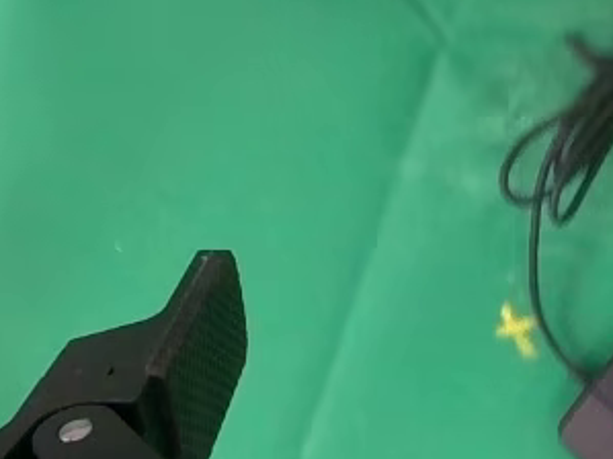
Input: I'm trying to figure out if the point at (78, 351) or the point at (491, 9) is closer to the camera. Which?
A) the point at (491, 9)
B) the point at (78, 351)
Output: B
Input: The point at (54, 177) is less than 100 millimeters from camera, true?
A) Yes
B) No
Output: B
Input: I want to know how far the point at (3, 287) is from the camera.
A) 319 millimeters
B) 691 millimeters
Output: A
